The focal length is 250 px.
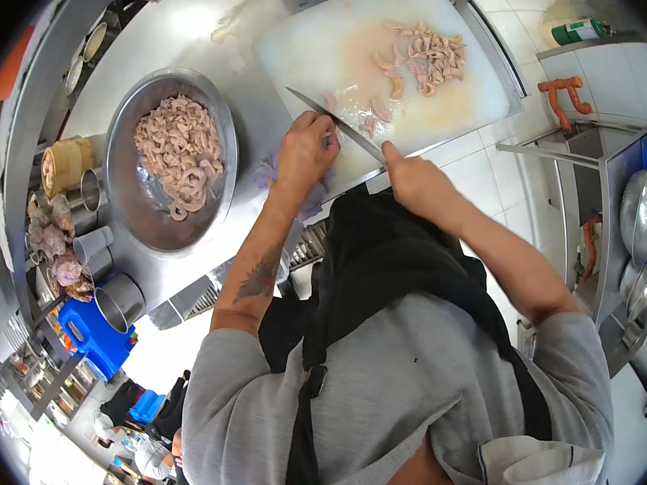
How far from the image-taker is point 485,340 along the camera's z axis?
202mm

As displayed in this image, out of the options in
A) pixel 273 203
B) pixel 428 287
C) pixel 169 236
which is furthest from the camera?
pixel 169 236

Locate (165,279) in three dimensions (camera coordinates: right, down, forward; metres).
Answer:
(-0.467, 0.104, 0.622)

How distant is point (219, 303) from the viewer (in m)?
0.363

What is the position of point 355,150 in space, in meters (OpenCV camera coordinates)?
(0.055, -0.164, 0.420)

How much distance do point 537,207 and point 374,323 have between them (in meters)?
1.741

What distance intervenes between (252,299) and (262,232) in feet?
0.342

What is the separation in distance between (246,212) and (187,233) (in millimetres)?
158

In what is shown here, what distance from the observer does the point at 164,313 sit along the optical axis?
1.290 m

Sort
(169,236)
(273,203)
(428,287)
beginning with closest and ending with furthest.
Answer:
(428,287) < (273,203) < (169,236)

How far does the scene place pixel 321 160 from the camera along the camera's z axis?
35.5cm

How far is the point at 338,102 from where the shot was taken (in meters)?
0.381

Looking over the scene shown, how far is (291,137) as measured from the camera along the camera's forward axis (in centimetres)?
33.8

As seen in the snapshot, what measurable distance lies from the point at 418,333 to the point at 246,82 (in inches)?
19.89

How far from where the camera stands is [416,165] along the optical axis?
1.057ft

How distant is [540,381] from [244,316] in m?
0.396

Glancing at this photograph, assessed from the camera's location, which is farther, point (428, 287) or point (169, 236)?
point (169, 236)

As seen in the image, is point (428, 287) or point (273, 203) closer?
point (428, 287)

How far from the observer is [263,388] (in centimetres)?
19.1

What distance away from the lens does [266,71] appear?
0.389 metres

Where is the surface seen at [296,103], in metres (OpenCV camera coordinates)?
(-0.049, -0.246, 0.390)

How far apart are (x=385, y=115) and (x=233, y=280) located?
14.59 inches

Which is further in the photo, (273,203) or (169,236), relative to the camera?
(169,236)
